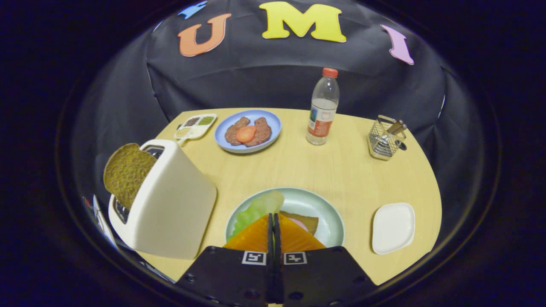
I want to know how far the spot at (192, 222) is from the camera.
Options: 177 millimeters | 319 millimeters
177 millimeters
Of the white toaster at (170, 204) and the pale green round plate at (330, 213), which sits deeper in the scene?
Options: the pale green round plate | the white toaster
the pale green round plate
does the spot at (257, 73) sit closer to the lens than the spot at (340, 170) does
Options: Yes | No
No
For the spot at (357, 82) and the spot at (308, 222), whose distance to the camera is larger?
Options: the spot at (357, 82) | the spot at (308, 222)
the spot at (357, 82)
